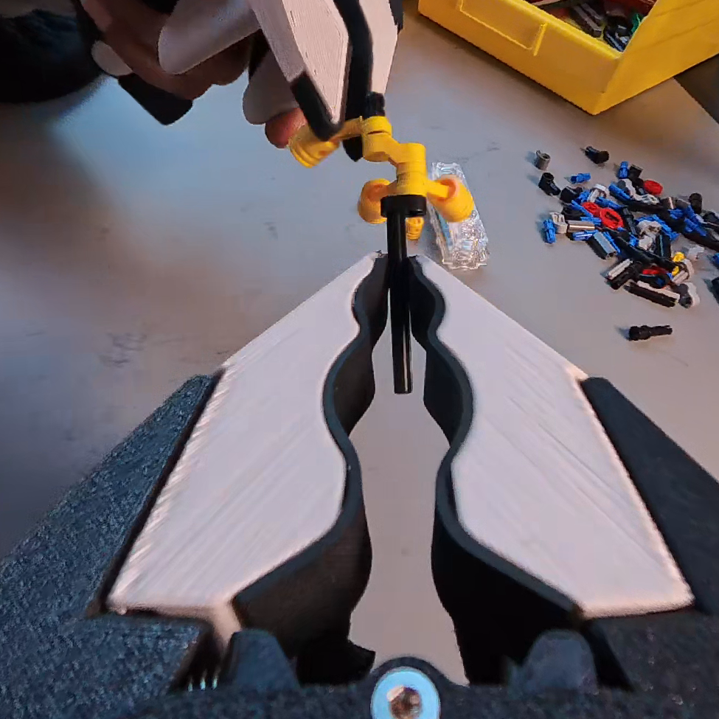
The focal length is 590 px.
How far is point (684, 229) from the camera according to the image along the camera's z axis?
341 millimetres

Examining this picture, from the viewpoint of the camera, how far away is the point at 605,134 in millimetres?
411

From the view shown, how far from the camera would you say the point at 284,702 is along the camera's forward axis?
5.5 centimetres

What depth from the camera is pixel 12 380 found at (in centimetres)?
22.9

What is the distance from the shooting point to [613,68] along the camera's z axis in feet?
1.243

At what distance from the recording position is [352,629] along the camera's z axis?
190 millimetres

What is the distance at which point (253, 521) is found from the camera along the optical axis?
0.247ft

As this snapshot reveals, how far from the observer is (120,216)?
290 millimetres

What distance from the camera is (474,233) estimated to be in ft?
0.959
